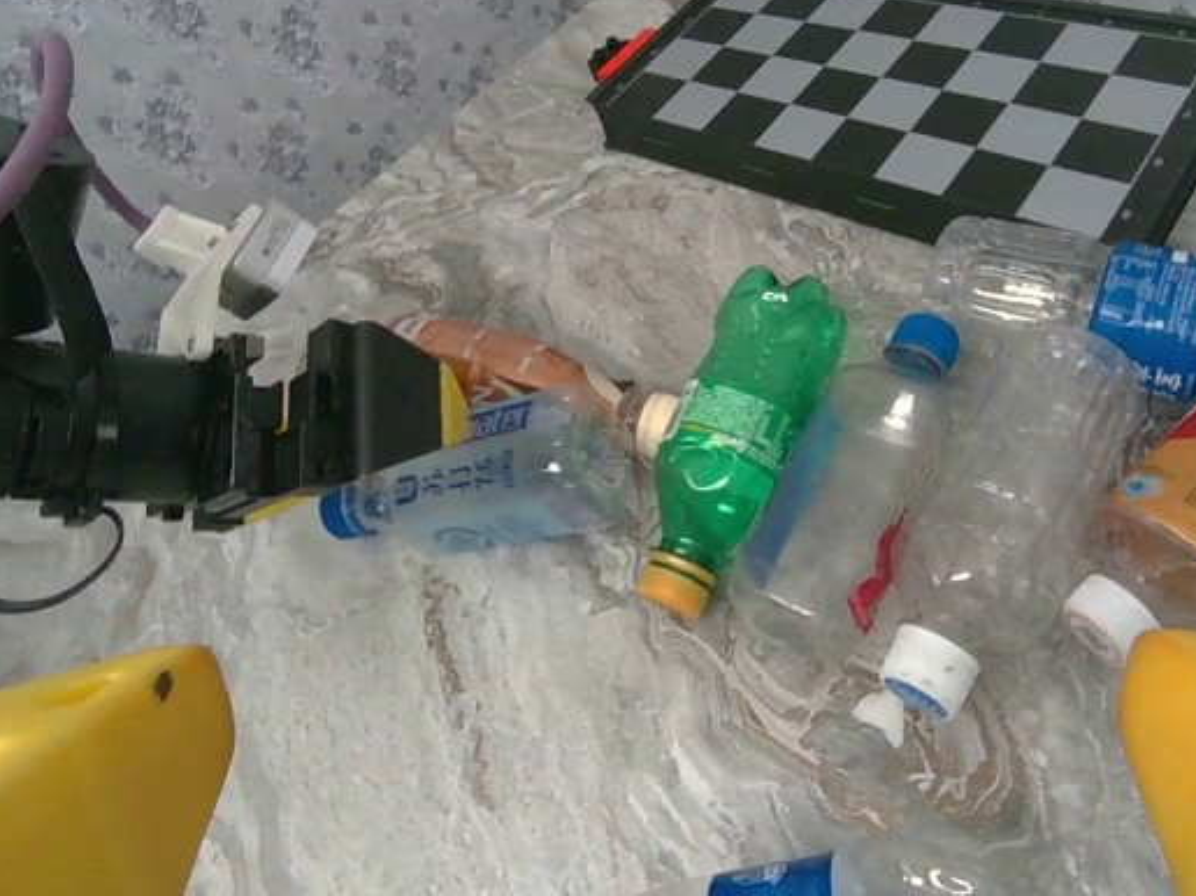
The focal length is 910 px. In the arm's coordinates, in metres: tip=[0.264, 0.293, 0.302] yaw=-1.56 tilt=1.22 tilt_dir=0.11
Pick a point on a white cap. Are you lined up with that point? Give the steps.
White cap: at (927, 669)
Spot straight below the gripper: below the picture
Gap right in the picture ≈ 0.030 m
Gap up in the picture ≈ 0.097 m
Picture right, in the arm's axes = (cos(yaw), sin(yaw)) = (cos(-1.56), sin(-1.56)) = (0.011, -1.000)
Picture up, in the arm's axes = (-sin(yaw), cos(yaw)) = (1.000, 0.011)
Move = gap right × picture right + gap up × picture up = 0.030 × (0.011, -1.000) + 0.097 × (1.000, 0.011) = (0.097, -0.029) m
New position = tip + move = (0.264, 0.293) + (0.097, -0.029) = (0.361, 0.264) m
Distance to move = √(0.097² + (-0.029)²) = 0.101 m
Lined up (within 0.02 m)? 0.101 ≥ 0.02, so no
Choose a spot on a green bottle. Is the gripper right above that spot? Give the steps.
Green bottle: at (751, 395)
Spot straight below the gripper: below the picture
Gap right in the picture ≈ -0.020 m
Gap up in the picture ≈ 0.217 m
Picture right, in the arm's axes = (cos(yaw), sin(yaw)) = (cos(-1.56), sin(-1.56)) = (0.011, -1.000)
Picture up, in the arm's axes = (-sin(yaw), cos(yaw)) = (1.000, 0.011)
Move = gap right × picture right + gap up × picture up = -0.020 × (0.011, -1.000) + 0.217 × (1.000, 0.011) = (0.217, 0.022) m
New position = tip + move = (0.264, 0.293) + (0.217, 0.022) = (0.481, 0.315) m
Distance to move = √(0.217² + 0.022²) = 0.218 m
Lined up (within 0.02 m)? 0.218 ≥ 0.02, so no
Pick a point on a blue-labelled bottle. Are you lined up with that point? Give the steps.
Blue-labelled bottle: at (539, 472)
Spot straight below the gripper: below the picture
Gap right in the picture ≈ -0.116 m
Gap up in the picture ≈ 0.197 m
Picture right, in the arm's axes = (cos(yaw), sin(yaw)) = (cos(-1.56), sin(-1.56)) = (0.011, -1.000)
Picture up, in the arm's axes = (-sin(yaw), cos(yaw)) = (1.000, 0.011)
Move = gap right × picture right + gap up × picture up = -0.116 × (0.011, -1.000) + 0.197 × (1.000, 0.011) = (0.196, 0.118) m
New position = tip + move = (0.264, 0.293) + (0.196, 0.118) = (0.460, 0.411) m
Distance to move = √(0.196² + 0.118²) = 0.229 m
Lined up (within 0.02 m)? 0.229 ≥ 0.02, so no
